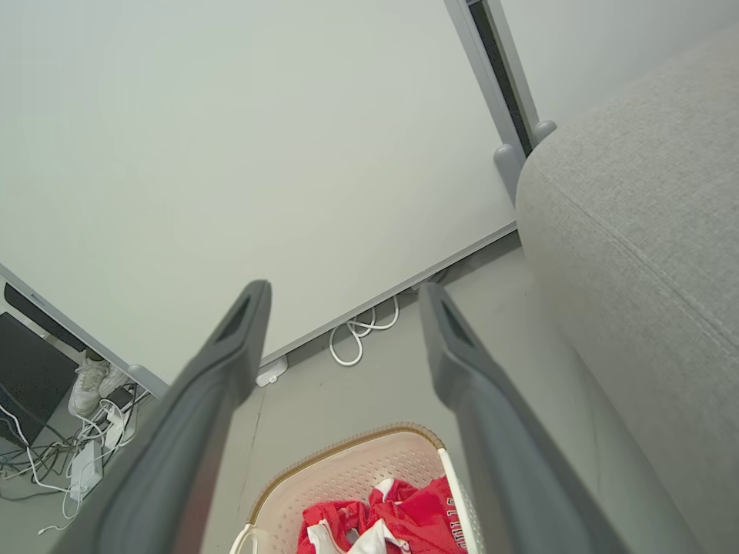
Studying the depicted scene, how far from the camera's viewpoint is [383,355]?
0.820 meters

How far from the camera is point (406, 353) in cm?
79.1

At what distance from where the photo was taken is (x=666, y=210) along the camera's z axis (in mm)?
263

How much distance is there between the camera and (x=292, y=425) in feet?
2.634

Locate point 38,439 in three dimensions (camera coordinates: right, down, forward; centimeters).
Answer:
(-139.0, 68.7, 145.1)

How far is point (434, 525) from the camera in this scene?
0.432m

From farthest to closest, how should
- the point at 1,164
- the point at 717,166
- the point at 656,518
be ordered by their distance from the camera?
1. the point at 1,164
2. the point at 656,518
3. the point at 717,166

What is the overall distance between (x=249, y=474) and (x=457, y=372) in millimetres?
836

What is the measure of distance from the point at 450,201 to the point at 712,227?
531 millimetres

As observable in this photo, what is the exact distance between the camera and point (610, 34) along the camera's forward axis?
2.025 ft

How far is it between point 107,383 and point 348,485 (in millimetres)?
1406

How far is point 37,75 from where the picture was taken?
21.21 inches

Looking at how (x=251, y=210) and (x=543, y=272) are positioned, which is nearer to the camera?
(x=543, y=272)

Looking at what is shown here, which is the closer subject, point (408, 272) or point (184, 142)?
point (184, 142)

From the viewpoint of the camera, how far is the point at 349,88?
614 millimetres

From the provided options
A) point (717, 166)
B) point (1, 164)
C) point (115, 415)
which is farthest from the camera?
point (115, 415)

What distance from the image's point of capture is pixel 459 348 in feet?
0.262

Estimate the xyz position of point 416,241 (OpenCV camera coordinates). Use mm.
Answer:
(94, -73, 784)

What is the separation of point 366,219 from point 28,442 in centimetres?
178.3

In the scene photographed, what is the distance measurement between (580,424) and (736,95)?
416 mm

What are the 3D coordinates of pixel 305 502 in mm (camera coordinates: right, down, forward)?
(-94, 327, 536)

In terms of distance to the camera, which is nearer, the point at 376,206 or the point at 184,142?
the point at 184,142

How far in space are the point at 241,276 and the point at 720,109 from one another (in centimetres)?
73.9
